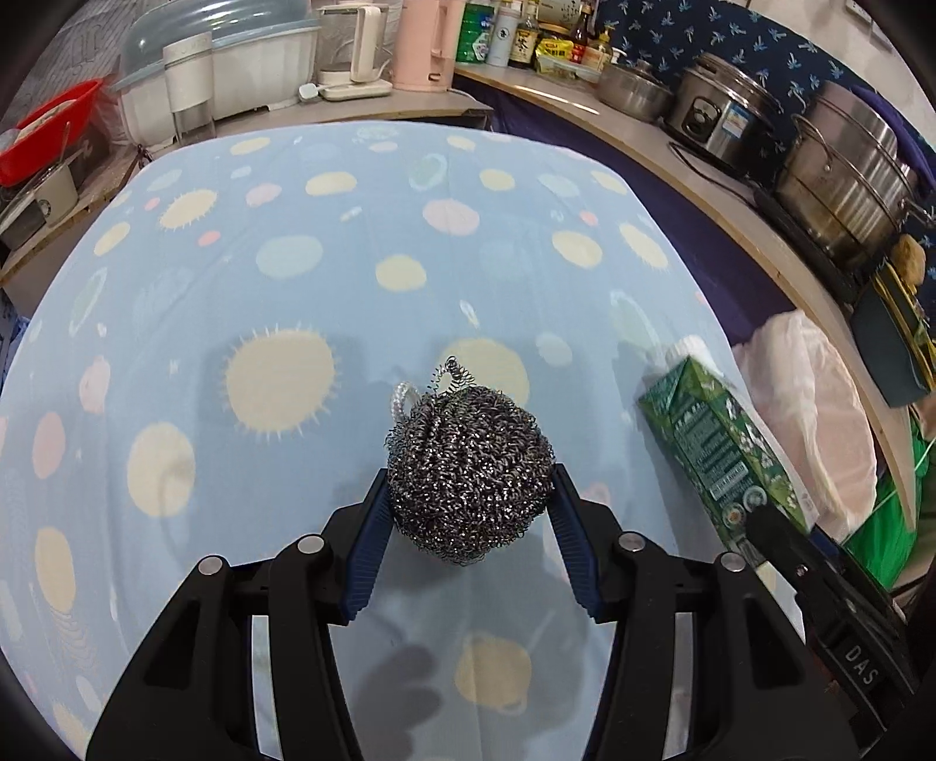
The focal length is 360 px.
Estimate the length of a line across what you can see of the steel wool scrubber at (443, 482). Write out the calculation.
Physical span ≈ 5.5 cm
Edge pixels: (403, 534), (510, 397)
Apparent span = √((510 - 403)² + (534 - 397)²) = 174 px
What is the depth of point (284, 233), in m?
0.226
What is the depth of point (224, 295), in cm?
18.7
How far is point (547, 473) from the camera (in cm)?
10.5
